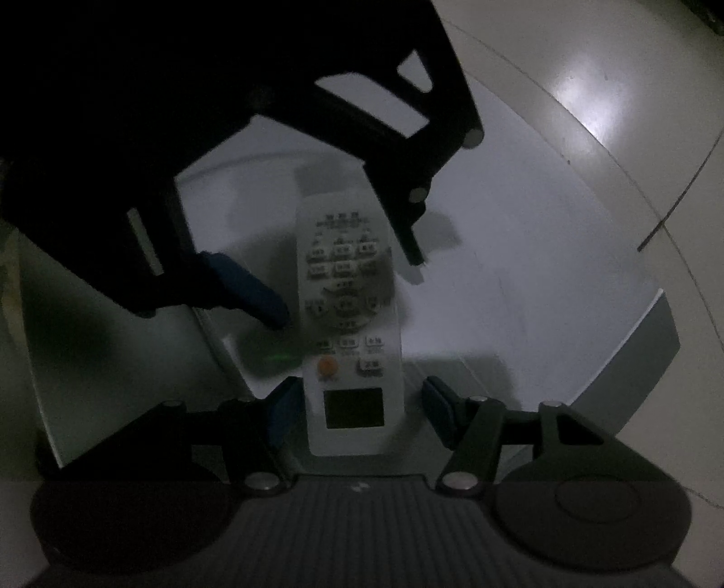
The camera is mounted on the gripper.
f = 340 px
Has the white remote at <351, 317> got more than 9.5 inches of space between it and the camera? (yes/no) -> no
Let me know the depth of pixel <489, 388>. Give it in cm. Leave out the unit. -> 18.6
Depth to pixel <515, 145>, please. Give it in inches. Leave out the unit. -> 8.9
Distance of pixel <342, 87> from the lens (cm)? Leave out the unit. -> 24.8
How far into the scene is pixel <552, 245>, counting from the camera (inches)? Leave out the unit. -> 8.1
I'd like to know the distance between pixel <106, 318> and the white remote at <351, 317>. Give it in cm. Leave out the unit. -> 23.6
